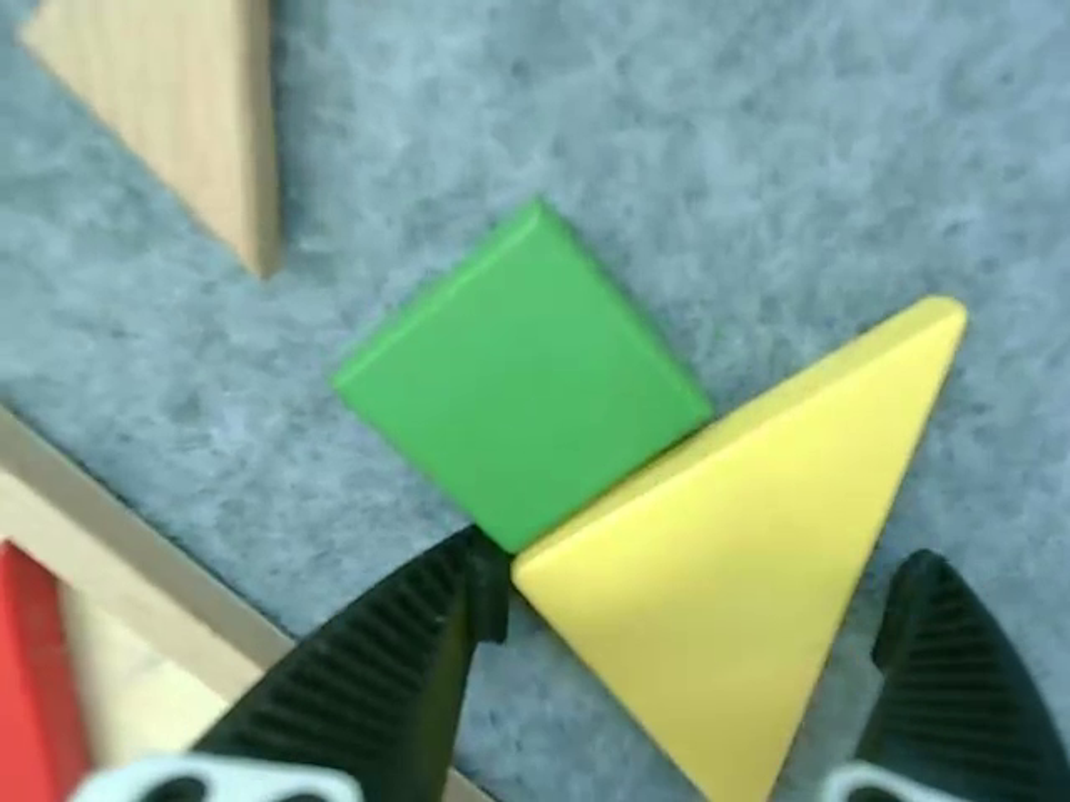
how wide would u say the green square is
I need it in inches. Leave out the unit.
Answer:
1.3
Which is at less depth: the plain wood triangle at pixel <168, 101> or the yellow triangle at pixel <734, 535>?
Answer:
plain wood triangle
